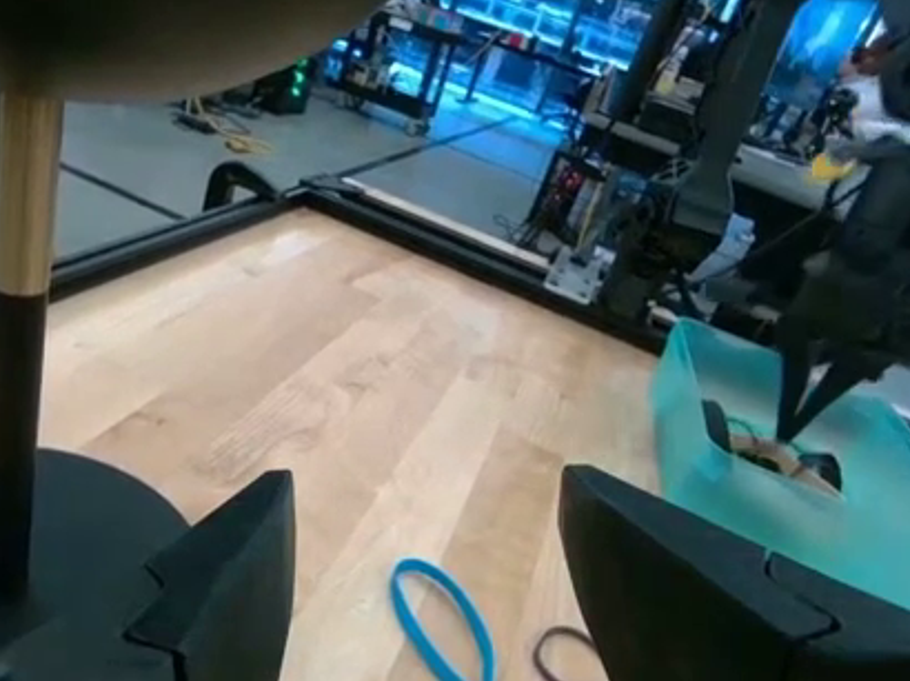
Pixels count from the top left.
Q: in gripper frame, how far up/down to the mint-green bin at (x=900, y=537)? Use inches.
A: Down by 7.0 inches.
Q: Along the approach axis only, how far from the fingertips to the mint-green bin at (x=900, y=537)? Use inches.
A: 10.0 inches.
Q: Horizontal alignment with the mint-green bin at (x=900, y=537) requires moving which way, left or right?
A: Right.
